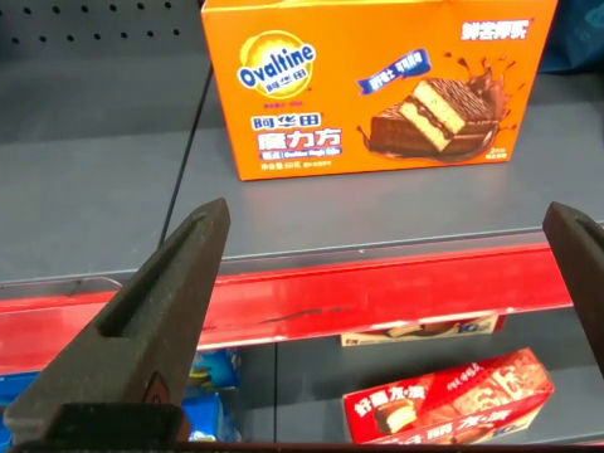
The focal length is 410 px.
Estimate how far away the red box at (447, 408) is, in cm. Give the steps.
Real span ≈ 24.7 cm
Edges: (351, 434), (550, 382)
Span in the image = √((550 − 351)² + (434 − 382)²) = 206 px
Depth = focal length × real span / span in the image = 410 × 24.7 / 206 = 49.2 cm
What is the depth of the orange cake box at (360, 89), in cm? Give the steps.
Real span ≈ 18.0 cm
Edges: (219, 89), (530, 89)
Span in the image = 530 − 219 = 311 px
Depth = focal length × real span / span in the image = 410 × 18.0 / 311 = 23.7 cm
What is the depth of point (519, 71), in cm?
23.6
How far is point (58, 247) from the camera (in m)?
0.224
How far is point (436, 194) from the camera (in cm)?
25.5
